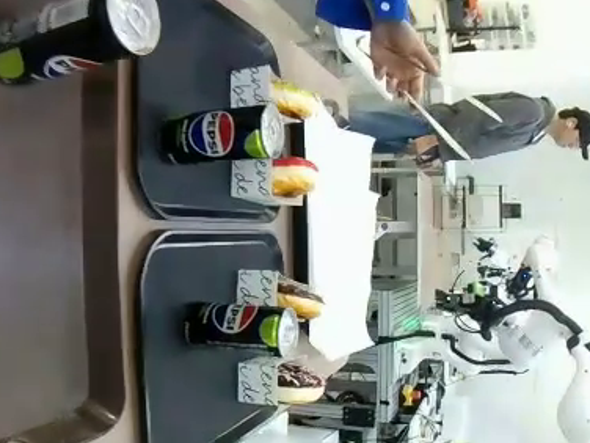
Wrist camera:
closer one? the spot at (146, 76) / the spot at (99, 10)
The spot at (99, 10)
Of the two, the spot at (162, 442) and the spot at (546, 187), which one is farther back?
The spot at (546, 187)
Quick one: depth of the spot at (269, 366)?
687 mm
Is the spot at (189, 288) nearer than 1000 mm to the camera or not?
Yes
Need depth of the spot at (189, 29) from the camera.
607 mm
